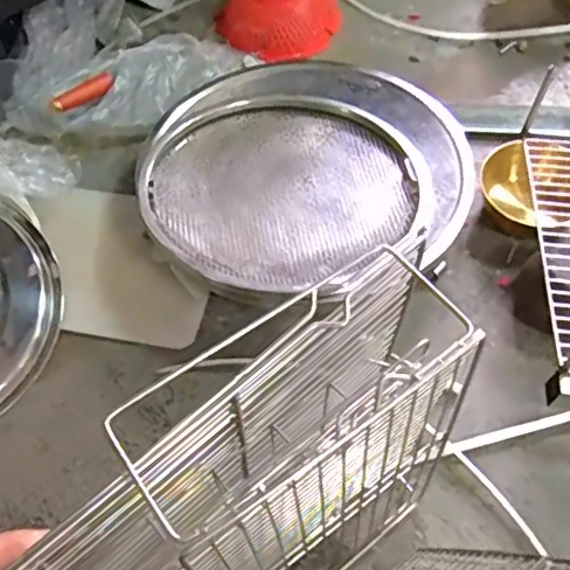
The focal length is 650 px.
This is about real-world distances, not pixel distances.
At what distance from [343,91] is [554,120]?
0.907 ft

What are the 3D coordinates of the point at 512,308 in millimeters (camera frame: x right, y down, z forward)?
(248, 26, 711)

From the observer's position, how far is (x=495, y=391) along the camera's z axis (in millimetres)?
652

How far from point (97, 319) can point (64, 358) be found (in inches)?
2.22

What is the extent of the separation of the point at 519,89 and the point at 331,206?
0.370 metres

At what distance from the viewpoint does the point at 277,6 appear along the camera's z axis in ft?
3.136

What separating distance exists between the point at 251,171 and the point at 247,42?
0.287 meters

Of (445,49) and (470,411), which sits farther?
(445,49)

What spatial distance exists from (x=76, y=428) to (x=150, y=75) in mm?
500

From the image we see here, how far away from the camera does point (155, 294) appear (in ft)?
2.383

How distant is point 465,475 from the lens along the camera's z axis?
597 millimetres

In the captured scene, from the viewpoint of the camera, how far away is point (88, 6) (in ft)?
3.192

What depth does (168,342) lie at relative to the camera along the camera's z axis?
0.700 meters

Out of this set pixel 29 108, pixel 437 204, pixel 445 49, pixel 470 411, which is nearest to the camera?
pixel 470 411

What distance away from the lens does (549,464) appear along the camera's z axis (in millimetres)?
606

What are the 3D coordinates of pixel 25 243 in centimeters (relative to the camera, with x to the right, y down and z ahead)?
(-31.7, -5.0, 79.9)

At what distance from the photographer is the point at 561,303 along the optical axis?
0.633 meters

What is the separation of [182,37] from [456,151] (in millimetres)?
440

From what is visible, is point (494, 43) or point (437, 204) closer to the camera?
point (437, 204)

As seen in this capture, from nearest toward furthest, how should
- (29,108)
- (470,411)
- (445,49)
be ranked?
(470,411), (29,108), (445,49)

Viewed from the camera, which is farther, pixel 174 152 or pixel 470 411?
pixel 174 152

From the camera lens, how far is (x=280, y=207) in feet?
2.467

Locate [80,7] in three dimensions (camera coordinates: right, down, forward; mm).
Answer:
(-298, -404, 963)
